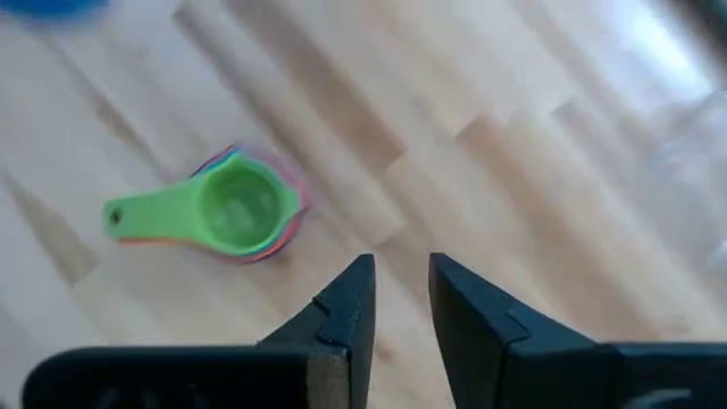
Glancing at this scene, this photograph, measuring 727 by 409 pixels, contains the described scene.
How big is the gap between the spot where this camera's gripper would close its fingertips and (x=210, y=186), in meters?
0.212

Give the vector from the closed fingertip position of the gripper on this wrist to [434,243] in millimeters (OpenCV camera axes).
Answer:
(49, 17, 232)

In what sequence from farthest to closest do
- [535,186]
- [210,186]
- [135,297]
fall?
[535,186] → [135,297] → [210,186]

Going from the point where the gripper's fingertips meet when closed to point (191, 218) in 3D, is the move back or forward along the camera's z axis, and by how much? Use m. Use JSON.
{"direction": "forward", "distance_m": 0.151}

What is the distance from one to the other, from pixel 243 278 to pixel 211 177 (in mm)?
102

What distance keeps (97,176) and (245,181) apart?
0.152 metres

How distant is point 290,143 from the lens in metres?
0.333

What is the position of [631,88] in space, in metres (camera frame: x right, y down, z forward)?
(0.259, -0.117, 0.363)

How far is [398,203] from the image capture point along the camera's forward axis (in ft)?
1.113

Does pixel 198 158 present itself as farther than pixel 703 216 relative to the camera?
No

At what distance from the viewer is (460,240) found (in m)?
0.343

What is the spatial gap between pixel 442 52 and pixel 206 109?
224 mm

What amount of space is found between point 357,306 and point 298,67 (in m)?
0.309

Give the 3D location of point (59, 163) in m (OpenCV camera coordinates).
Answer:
(-0.269, -0.037, 0.315)

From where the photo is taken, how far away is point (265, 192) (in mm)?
270

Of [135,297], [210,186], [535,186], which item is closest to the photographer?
[210,186]

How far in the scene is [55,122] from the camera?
0.316 metres

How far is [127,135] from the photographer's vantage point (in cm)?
32.0

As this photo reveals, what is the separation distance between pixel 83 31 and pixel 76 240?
0.184 metres

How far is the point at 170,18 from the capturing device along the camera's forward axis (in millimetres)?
327

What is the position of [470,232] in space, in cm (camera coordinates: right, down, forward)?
(9.4, 2.5, 34.4)

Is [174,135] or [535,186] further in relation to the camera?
[535,186]

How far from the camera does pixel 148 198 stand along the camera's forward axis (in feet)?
0.847

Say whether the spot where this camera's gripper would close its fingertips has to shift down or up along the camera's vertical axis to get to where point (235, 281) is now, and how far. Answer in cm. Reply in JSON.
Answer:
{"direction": "down", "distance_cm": 4.8}

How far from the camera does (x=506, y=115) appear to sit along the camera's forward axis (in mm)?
351

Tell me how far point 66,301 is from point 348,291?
35.2 centimetres

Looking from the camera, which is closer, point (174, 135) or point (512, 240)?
point (174, 135)
